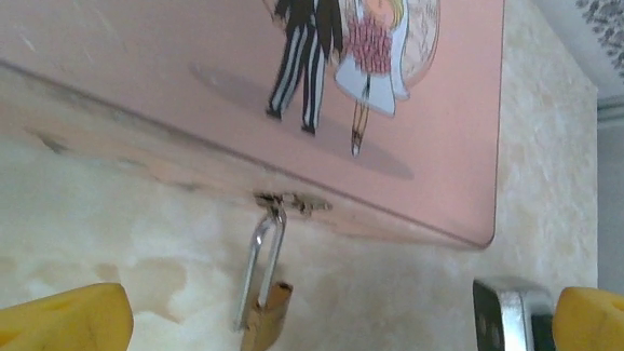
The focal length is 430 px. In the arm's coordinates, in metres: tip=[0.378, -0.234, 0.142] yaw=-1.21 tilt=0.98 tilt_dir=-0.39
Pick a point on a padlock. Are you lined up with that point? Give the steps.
Padlock: at (265, 311)
Where the gripper would land if it went straight down: (131, 271)
Offset right in the picture ≈ 0.052 m
Offset up in the picture ≈ -0.018 m
Picture right, in the arm's axes = (cos(yaw), sin(yaw)) = (cos(-1.21), sin(-1.21)) = (0.353, -0.936)
Picture up, in the arm's axes = (-sin(yaw), cos(yaw)) = (0.936, 0.353)
Move = offset right * picture right + offset up * picture up = 0.052 * (0.353, -0.936) + (-0.018) * (0.936, 0.353) = (0.002, -0.055) m
New position = tip + move = (0.378, -0.234) + (0.002, -0.055) = (0.380, -0.289) m
Length of the move = sqrt(0.002^2 + (-0.055)^2) = 0.055 m
Lined up (within 0.02 m)? 0.055 >= 0.02, so no
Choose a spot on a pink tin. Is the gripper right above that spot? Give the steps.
Pink tin: at (162, 9)
Where the gripper would land if it went straight down: (131, 271)
Offset right in the picture ≈ -0.030 m, ignoring height (the point only appears right of the landing spot because of the viewpoint)
Offset up in the picture ≈ 0.077 m
Picture right, in the arm's axes = (cos(yaw), sin(yaw)) = (cos(-1.21), sin(-1.21)) = (0.353, -0.936)
Picture up, in the arm's axes = (-sin(yaw), cos(yaw)) = (0.936, 0.353)
Move = offset right * picture right + offset up * picture up = -0.030 * (0.353, -0.936) + 0.077 * (0.936, 0.353) = (0.061, 0.055) m
New position = tip + move = (0.378, -0.234) + (0.061, 0.055) = (0.439, -0.179) m
Length of the move = sqrt(0.061^2 + 0.055^2) = 0.082 m
Lined up (within 0.02 m)? 0.082 >= 0.02, so no
